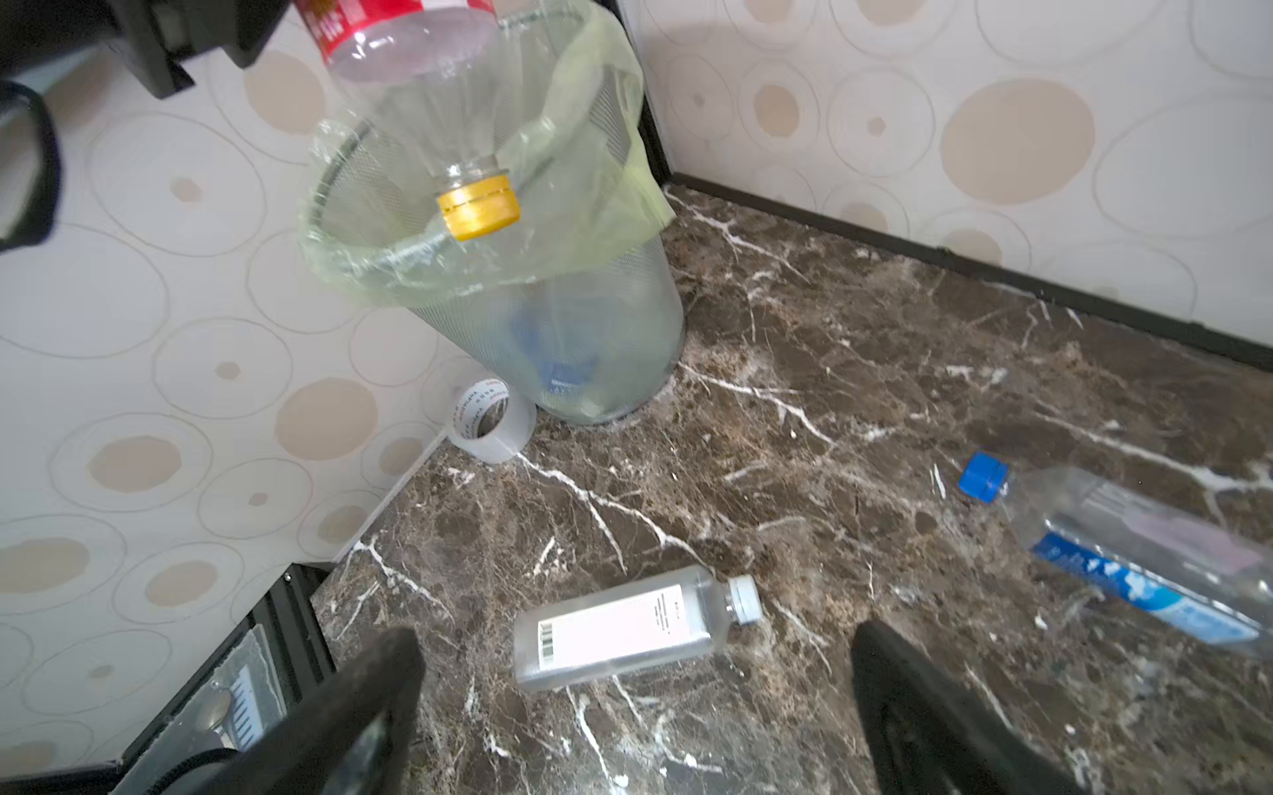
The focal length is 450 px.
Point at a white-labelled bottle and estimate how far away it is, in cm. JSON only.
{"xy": [634, 630], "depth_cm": 34.0}
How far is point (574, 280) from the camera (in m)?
0.336
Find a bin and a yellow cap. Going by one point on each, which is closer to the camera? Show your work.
Bin: at (605, 330), depth ≈ 39.9 cm
Yellow cap: at (478, 203), depth ≈ 17.7 cm
Depths: 17.7 < 39.9
Closer to the camera: yellow cap
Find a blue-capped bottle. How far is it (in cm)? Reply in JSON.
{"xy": [1137, 552], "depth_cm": 26.6}
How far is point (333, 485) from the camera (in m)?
0.574
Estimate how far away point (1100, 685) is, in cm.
28.3
